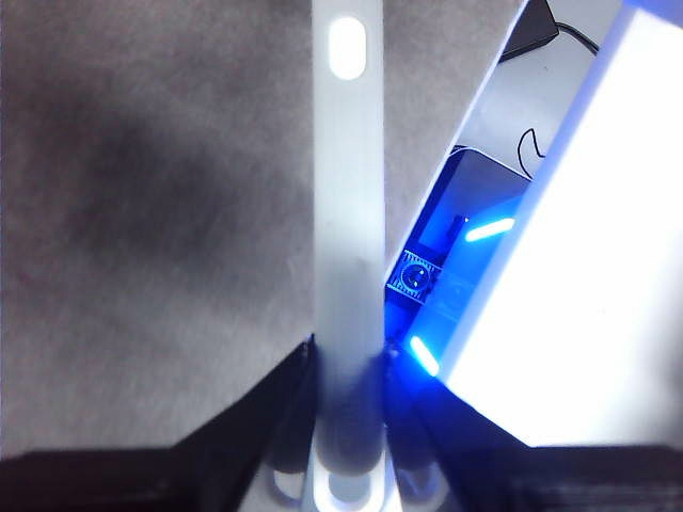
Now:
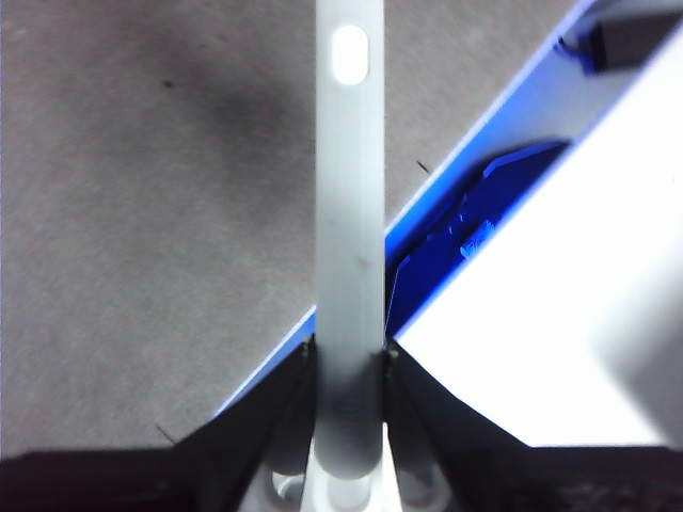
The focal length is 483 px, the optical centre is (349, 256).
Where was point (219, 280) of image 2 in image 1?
out of view
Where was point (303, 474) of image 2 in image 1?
moved
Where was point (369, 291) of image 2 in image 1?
moved
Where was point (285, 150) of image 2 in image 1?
[141, 396]
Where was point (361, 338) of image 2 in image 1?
moved
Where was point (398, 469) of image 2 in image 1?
moved
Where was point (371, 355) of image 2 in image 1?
moved
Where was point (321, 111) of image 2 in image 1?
moved
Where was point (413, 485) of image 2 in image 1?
on the gripper
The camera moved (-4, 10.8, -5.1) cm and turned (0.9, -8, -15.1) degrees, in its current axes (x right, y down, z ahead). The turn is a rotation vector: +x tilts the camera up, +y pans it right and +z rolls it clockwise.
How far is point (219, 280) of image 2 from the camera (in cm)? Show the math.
Same point in image 1: out of view, so can't triangulate
Estimated depth: about 28.8 cm
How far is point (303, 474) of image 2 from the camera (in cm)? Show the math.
Same point in image 1: it moved, so can't triangulate
Estimated depth: about 11.5 cm
